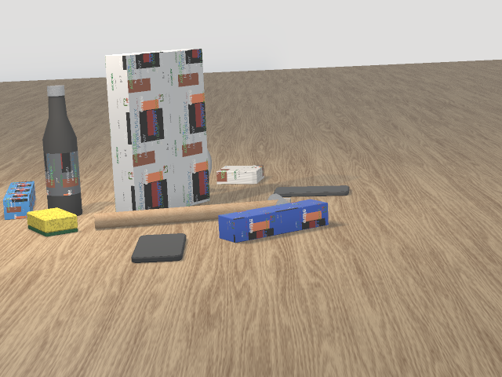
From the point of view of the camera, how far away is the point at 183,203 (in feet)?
5.910

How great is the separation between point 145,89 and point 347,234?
0.443 meters

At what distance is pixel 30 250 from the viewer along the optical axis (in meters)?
1.519

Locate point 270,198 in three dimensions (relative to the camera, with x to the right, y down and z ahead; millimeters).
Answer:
(34, 17, 1741)

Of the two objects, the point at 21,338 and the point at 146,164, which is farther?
the point at 146,164

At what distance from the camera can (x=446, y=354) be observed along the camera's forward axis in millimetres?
978

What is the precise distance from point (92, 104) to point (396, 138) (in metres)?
1.922

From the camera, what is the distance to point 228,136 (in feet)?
9.376

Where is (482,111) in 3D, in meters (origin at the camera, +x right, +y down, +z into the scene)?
(0.745, -0.246, 3.199)

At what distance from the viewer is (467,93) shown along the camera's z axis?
12.863ft

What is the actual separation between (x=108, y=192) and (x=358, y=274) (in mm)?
833

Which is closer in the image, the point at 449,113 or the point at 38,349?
the point at 38,349

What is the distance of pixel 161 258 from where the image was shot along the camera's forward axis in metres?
1.404

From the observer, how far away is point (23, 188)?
1.862 meters

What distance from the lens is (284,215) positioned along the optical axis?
1548 mm

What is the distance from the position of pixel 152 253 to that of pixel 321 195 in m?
0.513

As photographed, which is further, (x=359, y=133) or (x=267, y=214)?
(x=359, y=133)
